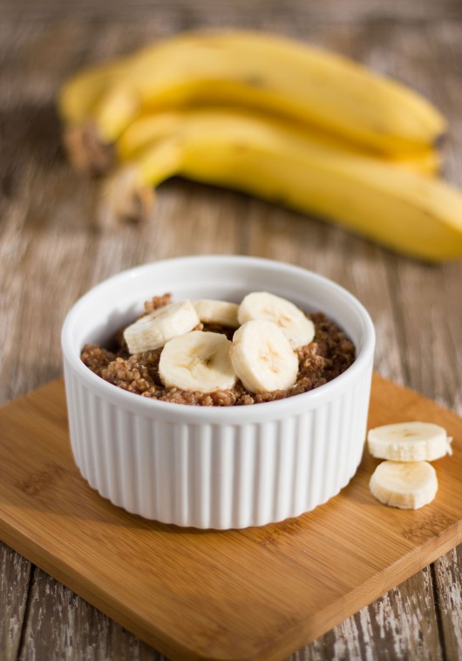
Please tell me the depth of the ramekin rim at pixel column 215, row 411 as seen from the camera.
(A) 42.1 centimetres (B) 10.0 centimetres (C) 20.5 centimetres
A
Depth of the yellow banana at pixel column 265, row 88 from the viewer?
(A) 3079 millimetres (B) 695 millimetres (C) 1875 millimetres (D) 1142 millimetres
B
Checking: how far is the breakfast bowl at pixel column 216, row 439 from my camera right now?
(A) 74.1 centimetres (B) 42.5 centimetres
B
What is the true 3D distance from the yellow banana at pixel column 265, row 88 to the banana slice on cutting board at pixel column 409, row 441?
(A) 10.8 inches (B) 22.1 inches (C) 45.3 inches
A
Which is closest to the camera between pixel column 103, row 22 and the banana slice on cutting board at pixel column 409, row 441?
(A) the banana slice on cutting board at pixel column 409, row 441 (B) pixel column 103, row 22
A
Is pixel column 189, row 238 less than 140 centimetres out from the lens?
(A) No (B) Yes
B
